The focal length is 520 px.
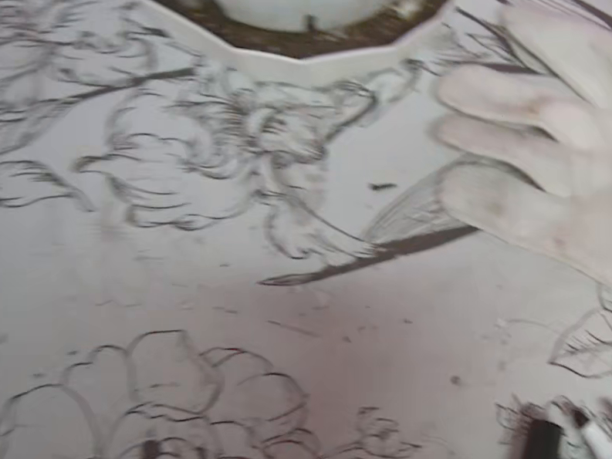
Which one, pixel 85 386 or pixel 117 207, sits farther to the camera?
pixel 117 207

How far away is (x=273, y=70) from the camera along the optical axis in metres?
0.234

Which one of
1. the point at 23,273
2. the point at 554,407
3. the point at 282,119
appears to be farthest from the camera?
the point at 282,119

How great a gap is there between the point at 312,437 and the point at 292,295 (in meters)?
0.051

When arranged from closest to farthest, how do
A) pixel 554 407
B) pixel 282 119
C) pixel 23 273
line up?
pixel 554 407 < pixel 23 273 < pixel 282 119

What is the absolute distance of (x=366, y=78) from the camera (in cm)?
24.5

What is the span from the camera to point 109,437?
0.191m

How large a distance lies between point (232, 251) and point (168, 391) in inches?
2.08

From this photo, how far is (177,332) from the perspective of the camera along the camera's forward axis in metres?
0.204

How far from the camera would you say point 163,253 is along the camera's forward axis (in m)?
0.217

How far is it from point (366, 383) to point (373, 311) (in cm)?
2.7

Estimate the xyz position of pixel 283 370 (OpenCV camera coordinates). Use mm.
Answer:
(-7, 49, 196)

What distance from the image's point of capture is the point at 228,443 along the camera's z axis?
0.615ft

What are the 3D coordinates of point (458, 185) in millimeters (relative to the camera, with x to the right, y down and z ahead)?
(65, -18, 219)

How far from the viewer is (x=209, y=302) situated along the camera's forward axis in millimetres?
208

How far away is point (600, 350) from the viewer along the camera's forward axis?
190mm

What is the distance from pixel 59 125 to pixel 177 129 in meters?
0.042

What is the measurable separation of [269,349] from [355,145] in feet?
0.293

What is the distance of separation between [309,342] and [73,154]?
0.112m

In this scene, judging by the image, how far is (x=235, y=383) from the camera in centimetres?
19.5

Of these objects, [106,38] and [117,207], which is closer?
[117,207]

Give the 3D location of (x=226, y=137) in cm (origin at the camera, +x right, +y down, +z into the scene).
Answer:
(-2.9, -3.3, 23.5)
